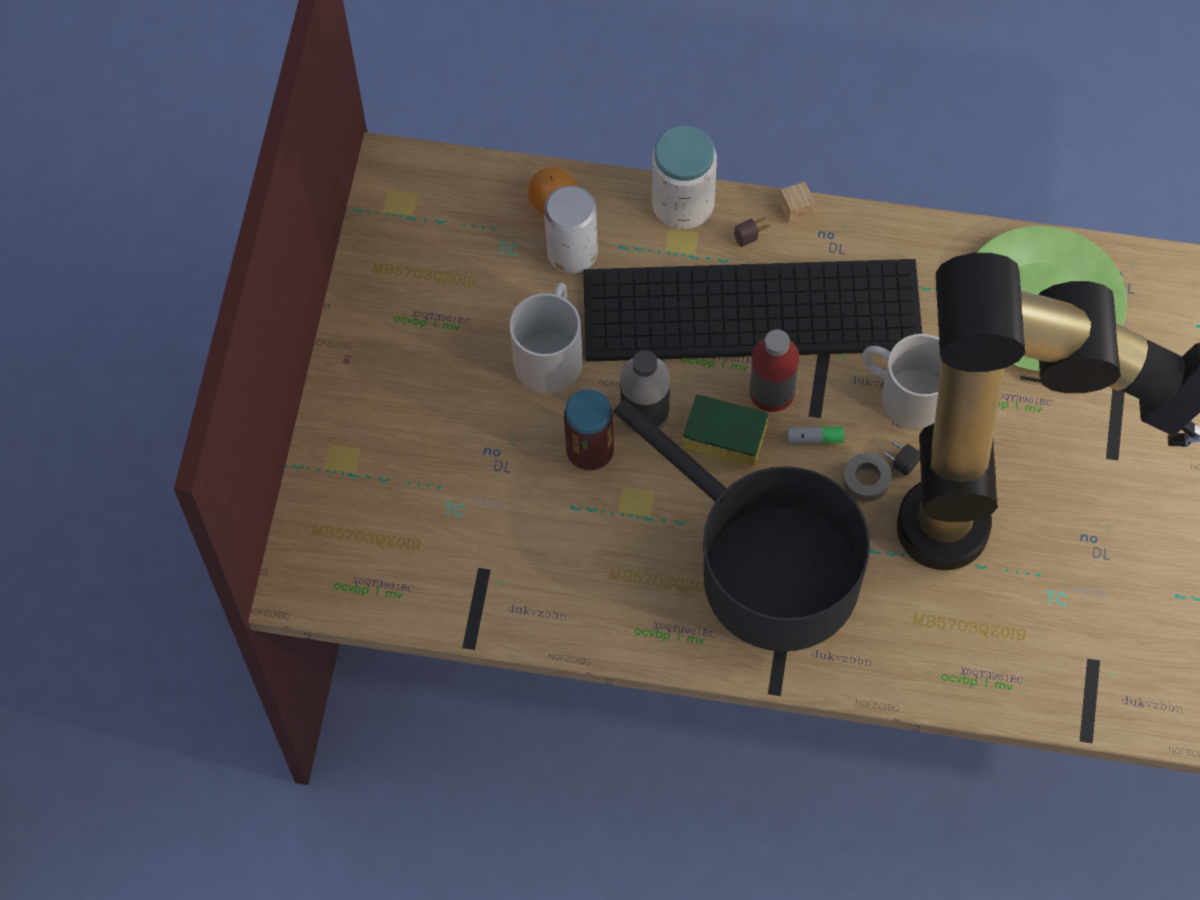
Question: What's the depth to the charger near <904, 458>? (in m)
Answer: Roughly 3.24 m.

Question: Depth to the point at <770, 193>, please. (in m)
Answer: Roughly 3.43 m.

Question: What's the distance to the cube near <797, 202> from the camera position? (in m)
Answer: Roughly 3.38 m.

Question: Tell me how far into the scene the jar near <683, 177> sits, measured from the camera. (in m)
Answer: Roughly 3.29 m.

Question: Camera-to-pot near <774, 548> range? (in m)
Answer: Roughly 3.21 m.

